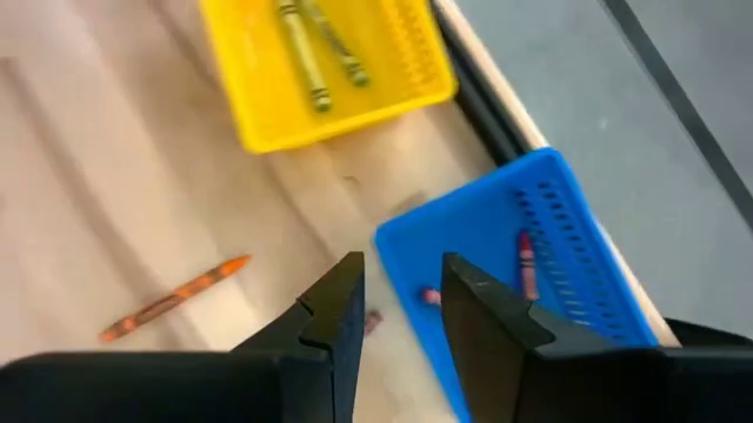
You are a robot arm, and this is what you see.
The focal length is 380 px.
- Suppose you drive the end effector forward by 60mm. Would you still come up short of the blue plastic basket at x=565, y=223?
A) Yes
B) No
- A
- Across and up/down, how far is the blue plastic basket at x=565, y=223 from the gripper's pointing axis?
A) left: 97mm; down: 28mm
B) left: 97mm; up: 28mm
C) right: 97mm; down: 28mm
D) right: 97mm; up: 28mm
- C
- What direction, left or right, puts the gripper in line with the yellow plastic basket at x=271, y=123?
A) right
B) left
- B
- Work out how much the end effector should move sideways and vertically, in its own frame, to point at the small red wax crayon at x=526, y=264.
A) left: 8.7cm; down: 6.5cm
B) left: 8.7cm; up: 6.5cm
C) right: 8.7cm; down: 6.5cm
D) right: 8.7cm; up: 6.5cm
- C
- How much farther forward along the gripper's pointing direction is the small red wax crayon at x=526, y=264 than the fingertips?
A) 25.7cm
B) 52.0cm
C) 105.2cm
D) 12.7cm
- D
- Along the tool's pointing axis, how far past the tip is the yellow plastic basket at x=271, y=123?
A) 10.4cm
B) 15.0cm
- B
